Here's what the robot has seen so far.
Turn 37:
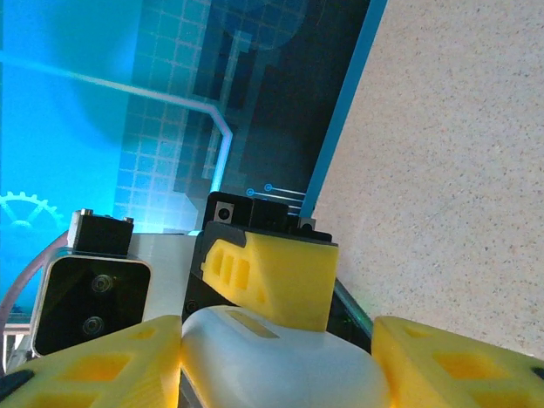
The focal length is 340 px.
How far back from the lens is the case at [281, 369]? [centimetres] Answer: 7.3 centimetres
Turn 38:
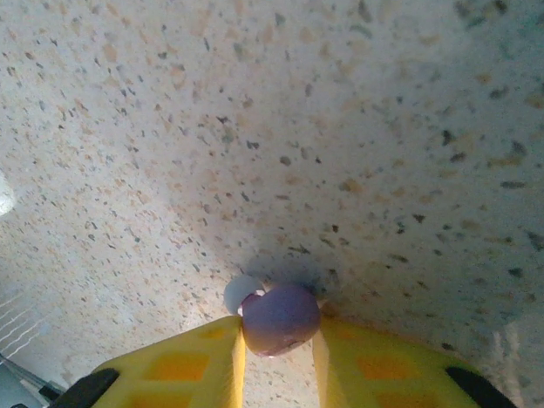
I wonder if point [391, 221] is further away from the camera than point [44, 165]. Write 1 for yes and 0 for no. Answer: 0
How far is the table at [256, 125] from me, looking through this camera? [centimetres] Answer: 6.7 centimetres
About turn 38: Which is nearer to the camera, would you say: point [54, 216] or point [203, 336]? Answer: Point [203, 336]
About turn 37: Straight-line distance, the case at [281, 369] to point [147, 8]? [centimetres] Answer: 66.5 centimetres
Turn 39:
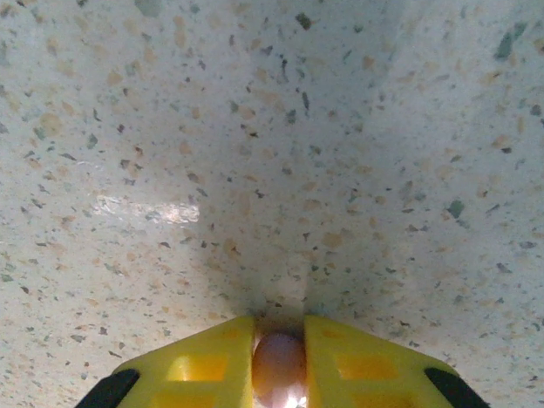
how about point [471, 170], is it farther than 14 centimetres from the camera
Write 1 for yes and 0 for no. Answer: 0
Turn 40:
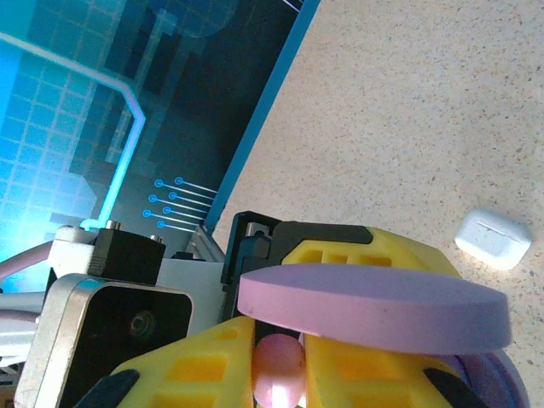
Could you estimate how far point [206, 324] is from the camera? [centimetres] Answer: 14.4 centimetres
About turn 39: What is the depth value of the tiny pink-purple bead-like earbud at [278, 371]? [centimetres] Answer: 8.3 centimetres
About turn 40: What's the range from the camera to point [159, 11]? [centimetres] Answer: 60.0 centimetres
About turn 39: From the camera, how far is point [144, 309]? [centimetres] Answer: 9.4 centimetres
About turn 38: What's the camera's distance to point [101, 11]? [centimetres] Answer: 7.2 centimetres
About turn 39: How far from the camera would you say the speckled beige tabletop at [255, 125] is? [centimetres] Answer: 6.8 centimetres
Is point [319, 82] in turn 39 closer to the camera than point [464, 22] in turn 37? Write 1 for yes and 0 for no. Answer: 1
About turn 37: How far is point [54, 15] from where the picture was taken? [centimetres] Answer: 54.9 centimetres
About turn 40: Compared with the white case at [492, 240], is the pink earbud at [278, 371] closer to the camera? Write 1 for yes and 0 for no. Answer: 1
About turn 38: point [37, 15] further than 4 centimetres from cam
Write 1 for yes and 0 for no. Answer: 1
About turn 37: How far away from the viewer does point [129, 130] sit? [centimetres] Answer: 65.1 centimetres
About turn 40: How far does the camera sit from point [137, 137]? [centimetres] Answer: 67.2 centimetres
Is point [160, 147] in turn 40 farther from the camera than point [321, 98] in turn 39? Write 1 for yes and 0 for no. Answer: 1
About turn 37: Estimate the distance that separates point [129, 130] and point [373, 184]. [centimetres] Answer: 46.3 centimetres
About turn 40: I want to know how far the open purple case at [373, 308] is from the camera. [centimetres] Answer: 5.6 centimetres
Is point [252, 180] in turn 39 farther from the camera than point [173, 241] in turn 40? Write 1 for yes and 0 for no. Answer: 0
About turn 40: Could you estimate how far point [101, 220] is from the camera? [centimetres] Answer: 70.3 centimetres
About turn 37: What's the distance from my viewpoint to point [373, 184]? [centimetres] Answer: 57.9 centimetres
